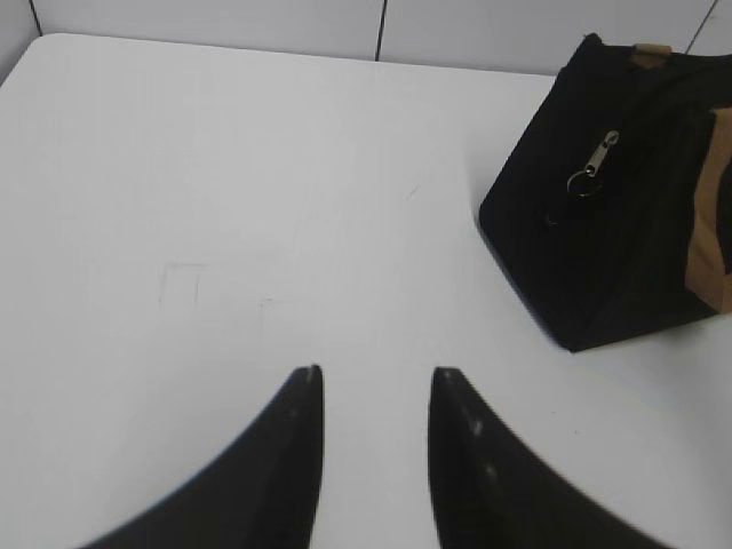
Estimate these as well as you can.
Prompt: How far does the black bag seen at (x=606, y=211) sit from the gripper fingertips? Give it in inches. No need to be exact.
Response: 10 inches

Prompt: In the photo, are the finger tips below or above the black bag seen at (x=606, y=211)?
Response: below

